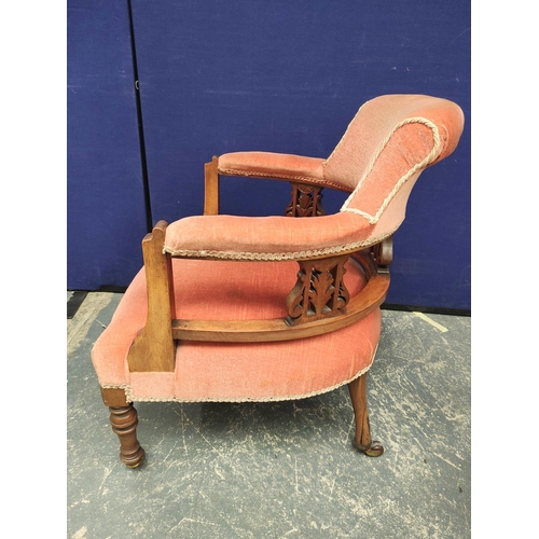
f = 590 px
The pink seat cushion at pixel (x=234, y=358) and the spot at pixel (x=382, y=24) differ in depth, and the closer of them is the pink seat cushion at pixel (x=234, y=358).
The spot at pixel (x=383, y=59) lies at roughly 1.62 meters from the camera.
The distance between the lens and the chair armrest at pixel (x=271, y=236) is 1.03 meters.
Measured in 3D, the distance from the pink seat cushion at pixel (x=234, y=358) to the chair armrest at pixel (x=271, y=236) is 0.29 meters.
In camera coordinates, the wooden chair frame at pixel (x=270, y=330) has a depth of 1.14 meters.
